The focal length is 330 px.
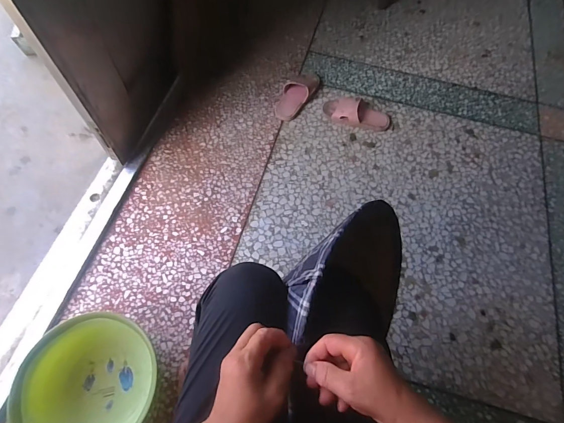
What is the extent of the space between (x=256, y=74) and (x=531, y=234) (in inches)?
38.33

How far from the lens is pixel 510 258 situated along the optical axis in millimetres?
887

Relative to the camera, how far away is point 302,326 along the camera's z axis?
0.39 m

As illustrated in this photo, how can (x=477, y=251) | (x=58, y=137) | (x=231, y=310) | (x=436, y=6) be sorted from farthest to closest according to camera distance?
(x=436, y=6) → (x=58, y=137) → (x=477, y=251) → (x=231, y=310)

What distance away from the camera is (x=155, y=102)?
1.03 m

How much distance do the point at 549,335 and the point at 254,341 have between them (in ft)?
2.73

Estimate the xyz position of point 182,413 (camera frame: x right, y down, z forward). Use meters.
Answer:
(-0.118, 0.238, 0.390)

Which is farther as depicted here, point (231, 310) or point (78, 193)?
point (78, 193)

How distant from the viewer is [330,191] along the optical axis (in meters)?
0.95

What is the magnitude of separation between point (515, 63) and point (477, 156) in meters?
0.47

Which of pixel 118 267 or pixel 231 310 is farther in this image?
pixel 118 267

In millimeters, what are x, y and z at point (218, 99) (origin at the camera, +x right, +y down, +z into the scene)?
(-206, -368, 1083)

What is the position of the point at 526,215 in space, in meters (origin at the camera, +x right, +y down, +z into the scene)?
(0.691, 0.012, 0.938)

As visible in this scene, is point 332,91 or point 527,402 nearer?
point 527,402

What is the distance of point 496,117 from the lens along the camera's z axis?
1.09 m

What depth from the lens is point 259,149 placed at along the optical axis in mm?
1004

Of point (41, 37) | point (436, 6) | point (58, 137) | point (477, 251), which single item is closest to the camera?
point (41, 37)

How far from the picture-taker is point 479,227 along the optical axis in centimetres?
92.2

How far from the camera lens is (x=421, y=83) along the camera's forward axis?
114.7 centimetres

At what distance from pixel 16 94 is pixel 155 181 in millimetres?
586

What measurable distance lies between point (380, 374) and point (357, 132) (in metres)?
0.85

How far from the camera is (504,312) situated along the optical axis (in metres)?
0.83

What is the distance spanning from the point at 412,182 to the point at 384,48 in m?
0.56
